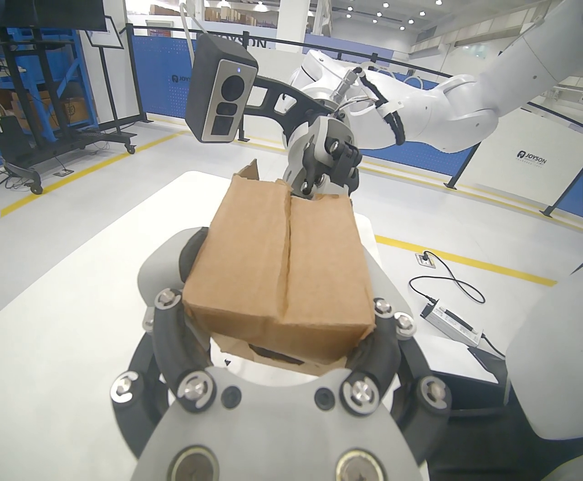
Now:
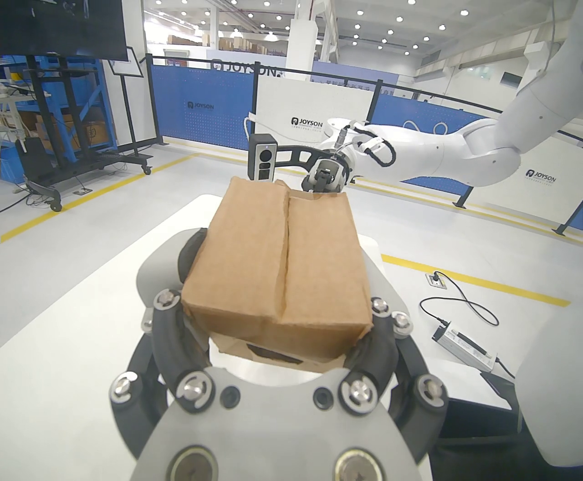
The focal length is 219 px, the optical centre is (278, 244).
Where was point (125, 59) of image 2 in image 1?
[104, 29]
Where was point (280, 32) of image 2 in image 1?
[270, 2]
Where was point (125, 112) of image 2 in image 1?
[105, 87]
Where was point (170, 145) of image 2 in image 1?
[154, 122]
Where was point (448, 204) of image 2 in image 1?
[440, 185]
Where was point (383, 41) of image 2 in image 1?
[378, 14]
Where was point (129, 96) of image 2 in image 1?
[109, 70]
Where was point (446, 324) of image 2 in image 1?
[434, 302]
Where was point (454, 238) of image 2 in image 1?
[444, 219]
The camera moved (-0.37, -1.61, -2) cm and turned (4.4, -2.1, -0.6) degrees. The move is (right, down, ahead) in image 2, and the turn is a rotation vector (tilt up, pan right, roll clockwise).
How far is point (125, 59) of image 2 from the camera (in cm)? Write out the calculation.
Match in image 1: (104, 29)
Lens distortion: too large to triangulate
Depth ≈ 188.1 cm
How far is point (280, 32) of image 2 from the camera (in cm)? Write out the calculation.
Match in image 1: (270, 2)
Lens distortion: too large to triangulate
Depth ≈ 452.8 cm
